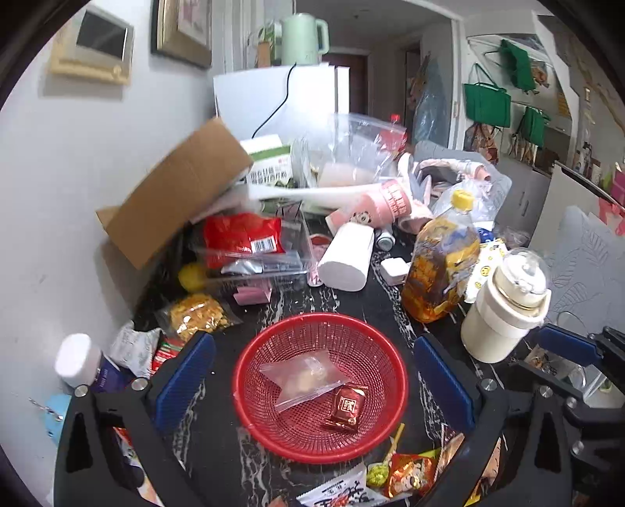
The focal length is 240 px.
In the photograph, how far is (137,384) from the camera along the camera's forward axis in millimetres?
60

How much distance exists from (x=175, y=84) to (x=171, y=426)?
0.831 m

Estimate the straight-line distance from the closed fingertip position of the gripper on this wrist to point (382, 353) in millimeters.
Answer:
163

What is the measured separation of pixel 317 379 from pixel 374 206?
1.149 feet

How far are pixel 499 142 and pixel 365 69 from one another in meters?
2.387

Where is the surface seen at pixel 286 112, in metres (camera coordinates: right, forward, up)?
(-0.092, 0.745, 0.554)

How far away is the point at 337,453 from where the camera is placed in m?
0.161

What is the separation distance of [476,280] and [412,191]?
26.6 centimetres

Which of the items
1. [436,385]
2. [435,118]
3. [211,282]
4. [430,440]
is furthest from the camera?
[435,118]

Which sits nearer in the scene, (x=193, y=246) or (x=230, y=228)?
(x=193, y=246)

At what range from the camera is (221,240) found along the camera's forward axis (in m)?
0.387

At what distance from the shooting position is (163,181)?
25.5cm

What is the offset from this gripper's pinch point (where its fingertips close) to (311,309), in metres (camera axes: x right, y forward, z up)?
(0.001, 0.242, -0.037)

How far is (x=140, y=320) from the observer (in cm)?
34.6

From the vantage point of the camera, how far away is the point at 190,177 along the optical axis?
26.8 cm

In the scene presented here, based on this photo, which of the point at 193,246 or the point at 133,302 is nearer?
the point at 193,246

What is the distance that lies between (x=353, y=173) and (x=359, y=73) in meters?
3.477

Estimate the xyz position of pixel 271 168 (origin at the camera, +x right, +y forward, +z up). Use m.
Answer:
(-0.099, 0.561, 0.238)

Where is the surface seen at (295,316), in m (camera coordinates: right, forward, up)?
(-0.019, 0.286, -0.064)

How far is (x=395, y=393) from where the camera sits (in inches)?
8.22

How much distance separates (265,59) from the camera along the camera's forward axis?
718 millimetres

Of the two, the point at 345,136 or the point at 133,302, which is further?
the point at 345,136

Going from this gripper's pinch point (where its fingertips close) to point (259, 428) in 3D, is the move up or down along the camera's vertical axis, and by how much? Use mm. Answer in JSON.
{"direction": "down", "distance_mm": 119}

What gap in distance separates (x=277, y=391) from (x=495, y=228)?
6.261ft

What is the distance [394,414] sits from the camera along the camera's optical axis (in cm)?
18.5

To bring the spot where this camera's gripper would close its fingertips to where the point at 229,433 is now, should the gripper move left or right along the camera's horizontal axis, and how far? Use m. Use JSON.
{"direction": "left", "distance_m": 0.094}

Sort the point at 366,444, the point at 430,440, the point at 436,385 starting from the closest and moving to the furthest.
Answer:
the point at 436,385, the point at 366,444, the point at 430,440
